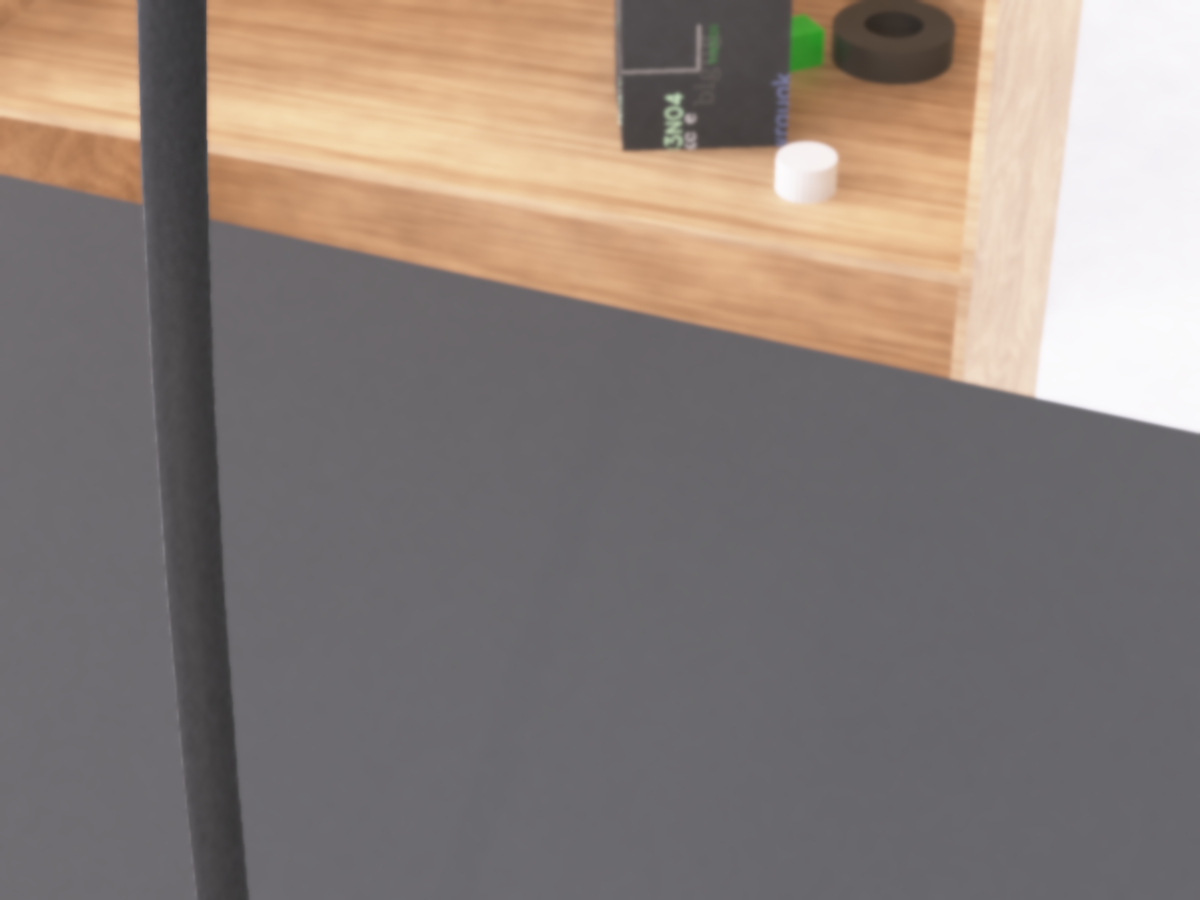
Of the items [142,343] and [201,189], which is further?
[142,343]

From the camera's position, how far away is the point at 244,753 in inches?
25.02

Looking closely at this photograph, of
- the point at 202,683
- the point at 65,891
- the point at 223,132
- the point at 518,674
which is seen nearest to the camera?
the point at 202,683

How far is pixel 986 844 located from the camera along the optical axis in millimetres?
606

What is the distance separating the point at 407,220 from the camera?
5.030 feet

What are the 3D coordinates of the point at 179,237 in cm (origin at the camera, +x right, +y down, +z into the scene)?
(-5.5, -2.8, 31.3)

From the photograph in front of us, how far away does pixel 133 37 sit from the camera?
4.294 ft

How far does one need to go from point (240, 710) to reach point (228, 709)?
0.955 ft

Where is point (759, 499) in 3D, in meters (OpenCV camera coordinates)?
(0.049, 0.015, 0.724)

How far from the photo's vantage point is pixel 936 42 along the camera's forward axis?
4.107 ft

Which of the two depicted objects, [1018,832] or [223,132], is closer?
[1018,832]

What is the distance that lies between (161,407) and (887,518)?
415 millimetres

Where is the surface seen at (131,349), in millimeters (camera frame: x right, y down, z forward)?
(-157, -34, 794)

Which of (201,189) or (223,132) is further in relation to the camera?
(223,132)

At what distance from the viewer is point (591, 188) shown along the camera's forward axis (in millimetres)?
1169

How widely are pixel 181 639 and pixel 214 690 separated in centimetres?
1.1

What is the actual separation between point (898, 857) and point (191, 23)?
0.366 meters

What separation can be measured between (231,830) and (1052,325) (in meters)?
1.925

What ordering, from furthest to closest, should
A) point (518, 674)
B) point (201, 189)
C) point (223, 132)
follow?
1. point (223, 132)
2. point (518, 674)
3. point (201, 189)

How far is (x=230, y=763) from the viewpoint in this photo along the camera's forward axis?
14.52 inches

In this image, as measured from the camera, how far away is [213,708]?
1.181ft

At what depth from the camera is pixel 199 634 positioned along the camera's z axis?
0.351 meters

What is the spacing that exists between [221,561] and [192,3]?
3.51 inches
